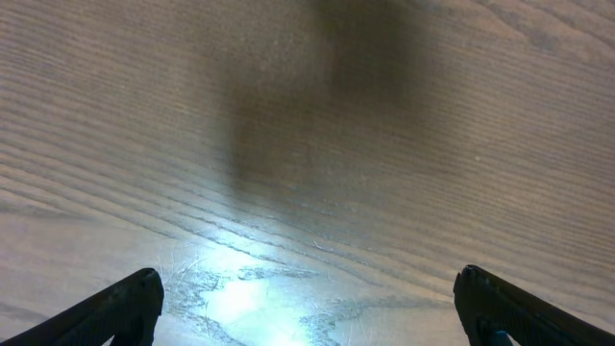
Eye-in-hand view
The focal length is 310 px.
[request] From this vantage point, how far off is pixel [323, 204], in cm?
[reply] 19.8
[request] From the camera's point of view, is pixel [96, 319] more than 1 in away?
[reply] yes
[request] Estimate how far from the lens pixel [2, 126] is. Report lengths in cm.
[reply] 18.1
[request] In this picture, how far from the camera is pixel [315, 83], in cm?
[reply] 19.5
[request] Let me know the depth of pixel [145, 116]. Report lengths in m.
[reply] 0.187
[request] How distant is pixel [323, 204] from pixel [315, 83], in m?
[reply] 0.076
